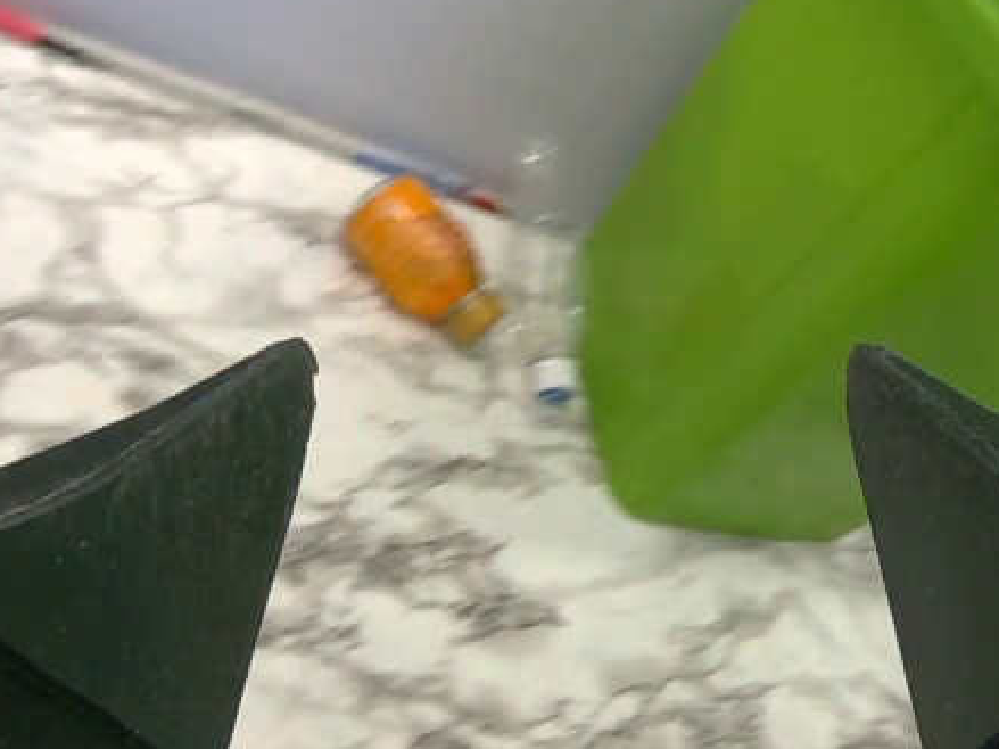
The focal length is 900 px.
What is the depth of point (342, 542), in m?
0.47
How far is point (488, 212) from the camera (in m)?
0.72
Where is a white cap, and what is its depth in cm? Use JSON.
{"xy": [554, 376], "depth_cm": 60.6}
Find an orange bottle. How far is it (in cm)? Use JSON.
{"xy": [401, 235], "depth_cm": 57.2}
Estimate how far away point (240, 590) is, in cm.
11.9
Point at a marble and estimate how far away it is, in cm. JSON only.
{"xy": [98, 240], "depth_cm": 50.9}
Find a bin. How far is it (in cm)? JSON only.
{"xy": [927, 160], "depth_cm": 41.8}
